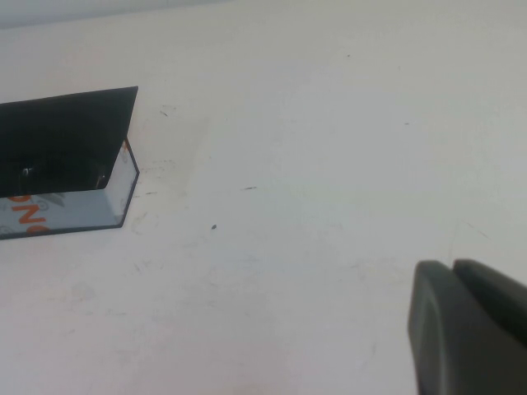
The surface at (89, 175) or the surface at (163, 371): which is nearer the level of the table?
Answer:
The surface at (163, 371)
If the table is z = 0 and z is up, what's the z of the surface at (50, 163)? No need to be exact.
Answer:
4cm
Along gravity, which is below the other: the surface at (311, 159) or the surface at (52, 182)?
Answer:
The surface at (311, 159)
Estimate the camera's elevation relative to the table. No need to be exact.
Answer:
24cm
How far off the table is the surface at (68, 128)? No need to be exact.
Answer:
4cm
